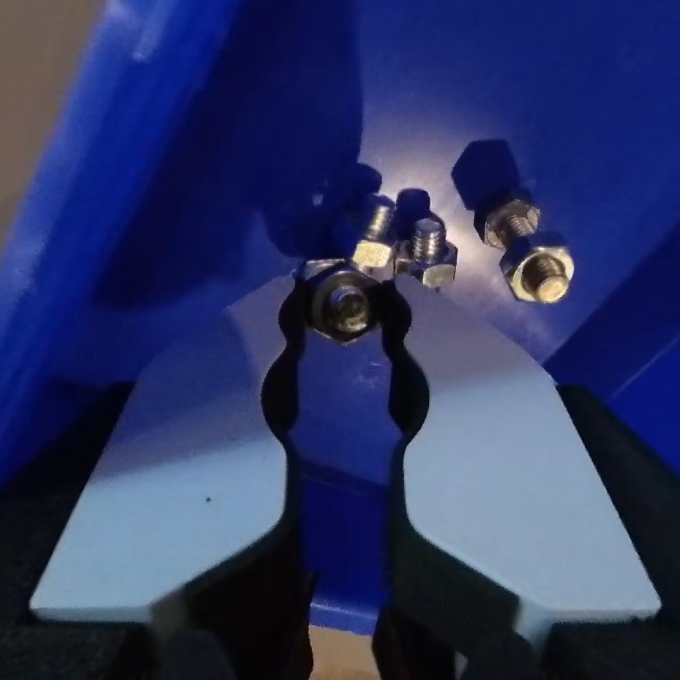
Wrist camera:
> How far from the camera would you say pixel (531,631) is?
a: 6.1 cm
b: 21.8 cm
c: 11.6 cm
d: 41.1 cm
a
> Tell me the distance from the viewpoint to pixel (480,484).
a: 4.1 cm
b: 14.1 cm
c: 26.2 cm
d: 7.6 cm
d
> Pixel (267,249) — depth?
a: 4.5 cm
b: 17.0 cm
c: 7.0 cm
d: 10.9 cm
b
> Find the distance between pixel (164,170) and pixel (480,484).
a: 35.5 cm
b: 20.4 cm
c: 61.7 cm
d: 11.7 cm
d
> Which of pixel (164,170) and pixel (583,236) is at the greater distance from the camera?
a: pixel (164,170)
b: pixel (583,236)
b
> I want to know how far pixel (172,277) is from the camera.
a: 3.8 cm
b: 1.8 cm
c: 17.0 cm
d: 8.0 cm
c
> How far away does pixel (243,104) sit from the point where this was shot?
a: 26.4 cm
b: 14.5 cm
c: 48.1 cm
b
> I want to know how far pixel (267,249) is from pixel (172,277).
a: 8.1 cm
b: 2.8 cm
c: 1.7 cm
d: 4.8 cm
b
